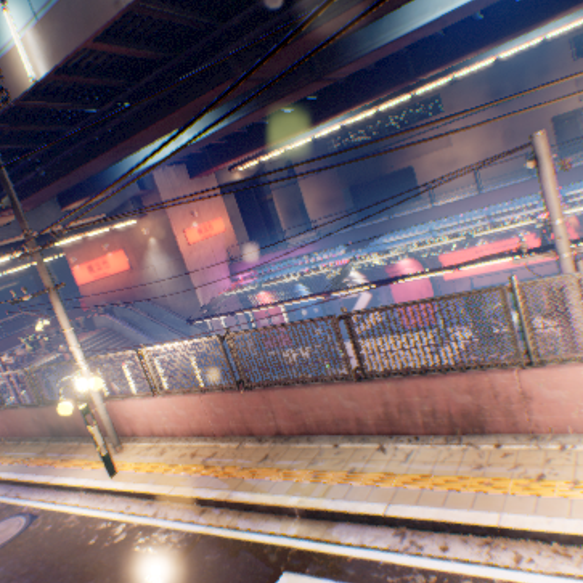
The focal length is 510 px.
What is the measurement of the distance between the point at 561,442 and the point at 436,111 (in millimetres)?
47040

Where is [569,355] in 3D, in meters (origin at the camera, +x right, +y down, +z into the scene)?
(3.71, 0.91, 7.48)

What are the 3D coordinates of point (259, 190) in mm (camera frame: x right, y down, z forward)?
(-3150, -8831, 46250)

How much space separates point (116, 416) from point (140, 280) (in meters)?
26.3

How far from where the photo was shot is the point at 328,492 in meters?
7.63

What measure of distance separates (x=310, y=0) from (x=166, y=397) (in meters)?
9.81

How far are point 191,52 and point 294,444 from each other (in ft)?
36.2

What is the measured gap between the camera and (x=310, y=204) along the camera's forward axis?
187 feet

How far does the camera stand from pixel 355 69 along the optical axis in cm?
1992

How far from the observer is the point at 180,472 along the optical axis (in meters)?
9.60

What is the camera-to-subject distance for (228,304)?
124ft

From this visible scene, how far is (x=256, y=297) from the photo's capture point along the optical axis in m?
38.0

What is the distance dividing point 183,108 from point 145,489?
1122 centimetres

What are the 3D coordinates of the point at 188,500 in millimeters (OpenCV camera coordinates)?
(-1848, 3712, 8721)

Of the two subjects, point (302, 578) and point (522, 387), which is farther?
point (522, 387)

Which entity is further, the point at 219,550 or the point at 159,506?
the point at 159,506

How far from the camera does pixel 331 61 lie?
18.6m

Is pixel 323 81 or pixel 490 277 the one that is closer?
pixel 323 81

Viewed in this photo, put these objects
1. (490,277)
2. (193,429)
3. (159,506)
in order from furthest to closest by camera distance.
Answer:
1. (490,277)
2. (193,429)
3. (159,506)

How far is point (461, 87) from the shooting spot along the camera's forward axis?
47.3m

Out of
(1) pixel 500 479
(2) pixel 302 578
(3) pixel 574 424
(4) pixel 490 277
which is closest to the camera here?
(2) pixel 302 578

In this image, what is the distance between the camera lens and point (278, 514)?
7.72 meters

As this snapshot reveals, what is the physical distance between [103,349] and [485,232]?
23.3 metres
